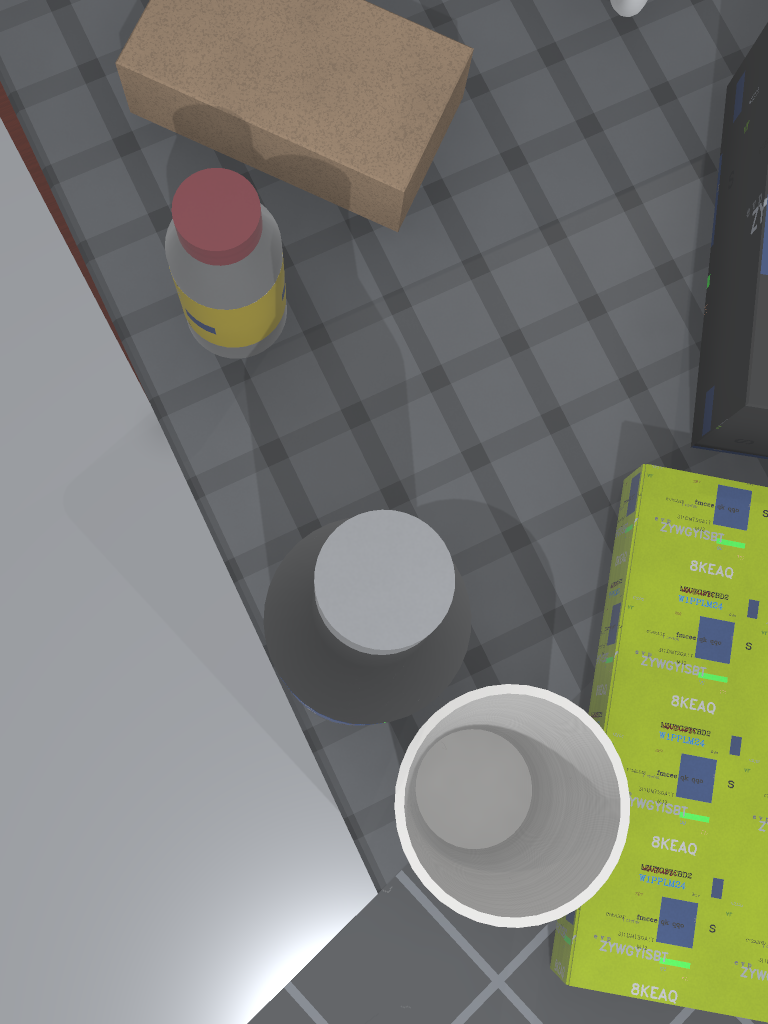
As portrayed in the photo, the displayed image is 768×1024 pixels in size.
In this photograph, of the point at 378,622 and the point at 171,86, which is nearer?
the point at 378,622

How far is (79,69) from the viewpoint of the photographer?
521mm

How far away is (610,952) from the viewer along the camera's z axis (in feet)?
1.431

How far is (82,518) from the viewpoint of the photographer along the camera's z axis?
1342 mm

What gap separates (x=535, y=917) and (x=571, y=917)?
0.083m

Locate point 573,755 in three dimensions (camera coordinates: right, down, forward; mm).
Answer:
(65, 84, 413)

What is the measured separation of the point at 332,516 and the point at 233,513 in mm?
40

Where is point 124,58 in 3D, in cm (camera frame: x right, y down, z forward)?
(-10.3, -18.0, 47.9)

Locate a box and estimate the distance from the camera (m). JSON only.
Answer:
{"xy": [302, 92], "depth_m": 0.480}

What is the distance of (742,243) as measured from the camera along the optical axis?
473mm

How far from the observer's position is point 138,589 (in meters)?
1.331

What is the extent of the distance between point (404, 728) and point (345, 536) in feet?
0.775

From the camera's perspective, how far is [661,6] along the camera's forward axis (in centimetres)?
54.0

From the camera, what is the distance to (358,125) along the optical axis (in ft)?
1.571

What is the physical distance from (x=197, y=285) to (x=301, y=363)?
82 mm

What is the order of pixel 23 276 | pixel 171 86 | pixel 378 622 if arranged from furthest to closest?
1. pixel 23 276
2. pixel 171 86
3. pixel 378 622

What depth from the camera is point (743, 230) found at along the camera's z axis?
0.475m

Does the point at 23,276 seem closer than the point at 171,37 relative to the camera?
No
